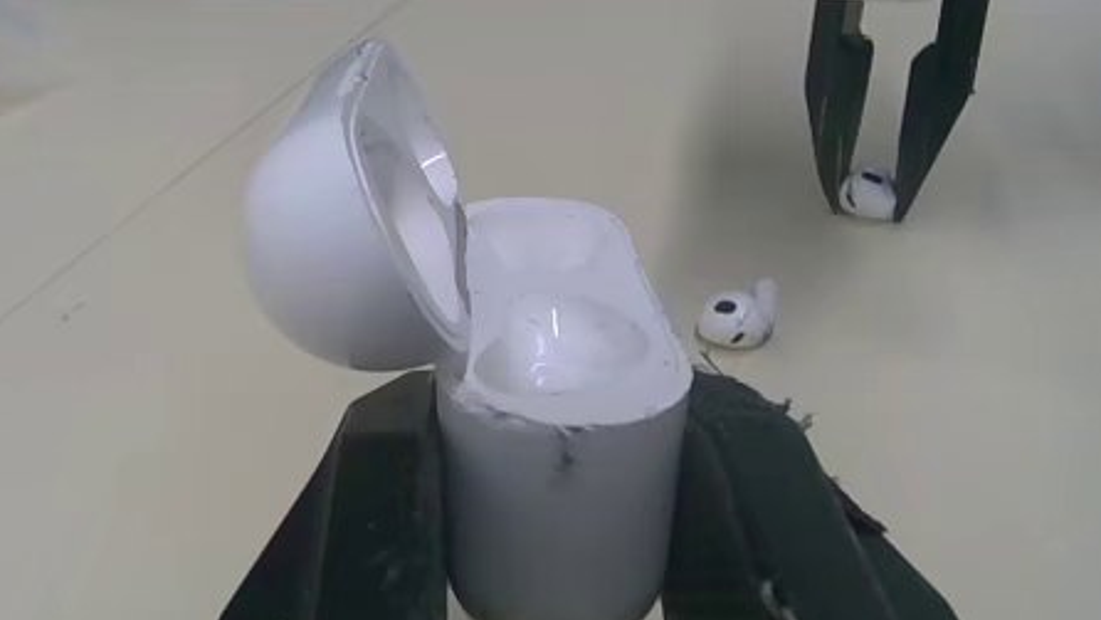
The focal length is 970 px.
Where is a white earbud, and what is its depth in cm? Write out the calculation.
Pixel: (739, 319)
Opposite edges: (698, 333), (776, 308)
Size in pixels = √((776 - 698)² + (333 - 308)²) = 82 px
Physical size ≈ 2.3 cm
Depth = focal length · physical size / size in pixels = 970 · 2.3 / 82 = 27.2 cm
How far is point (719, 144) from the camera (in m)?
0.37
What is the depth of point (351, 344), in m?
0.08
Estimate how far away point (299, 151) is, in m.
0.08
